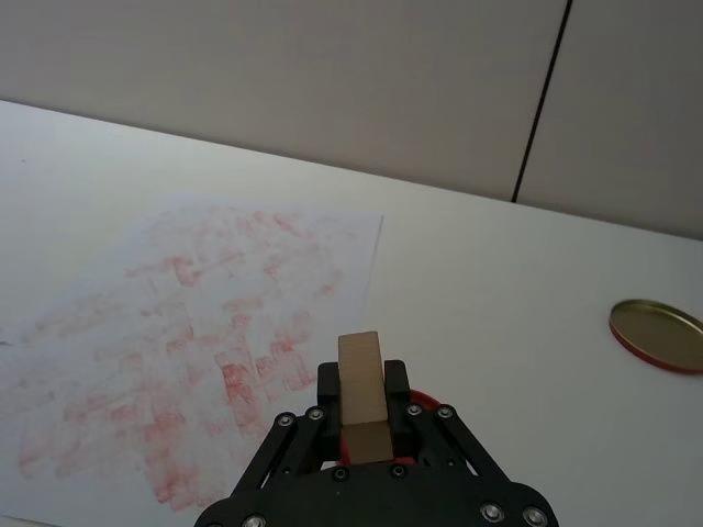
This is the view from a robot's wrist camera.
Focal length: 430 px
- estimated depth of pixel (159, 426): 215 mm
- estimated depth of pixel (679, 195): 425 mm
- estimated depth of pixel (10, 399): 222 mm
